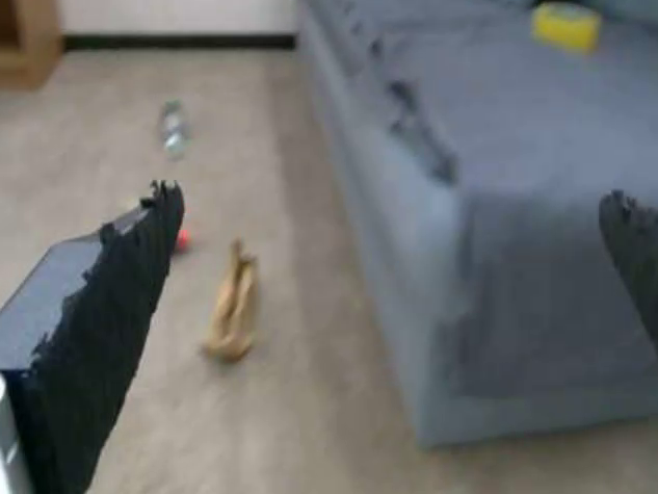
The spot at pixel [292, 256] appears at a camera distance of 100.4 centimeters.
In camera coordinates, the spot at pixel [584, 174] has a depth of 54.8 centimeters.
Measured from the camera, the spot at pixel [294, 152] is 132.8 centimeters away.
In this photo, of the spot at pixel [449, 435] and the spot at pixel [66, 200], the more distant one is the spot at pixel [66, 200].
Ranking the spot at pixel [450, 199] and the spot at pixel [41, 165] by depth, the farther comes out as the spot at pixel [41, 165].
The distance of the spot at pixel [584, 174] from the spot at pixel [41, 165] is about 115.9 centimeters.
